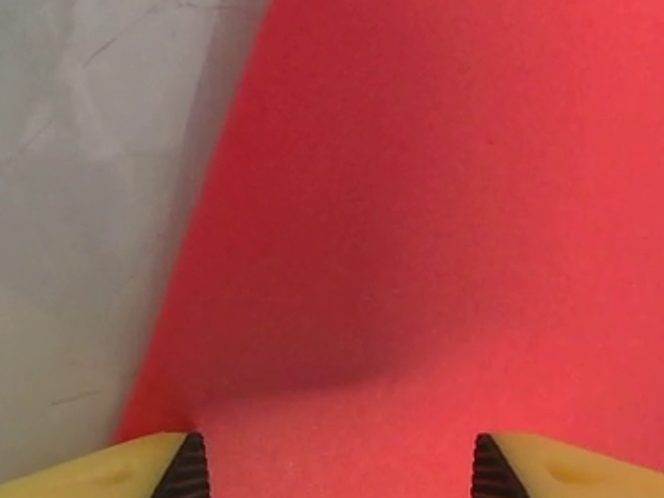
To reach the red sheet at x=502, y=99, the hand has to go right.
